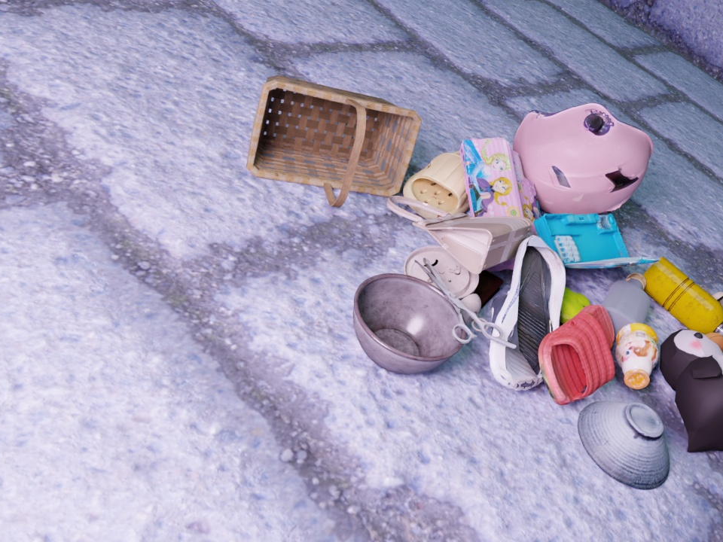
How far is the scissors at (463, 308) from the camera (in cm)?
87.9
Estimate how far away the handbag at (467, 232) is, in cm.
100.4
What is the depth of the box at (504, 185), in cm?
113.8
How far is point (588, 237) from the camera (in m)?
1.14
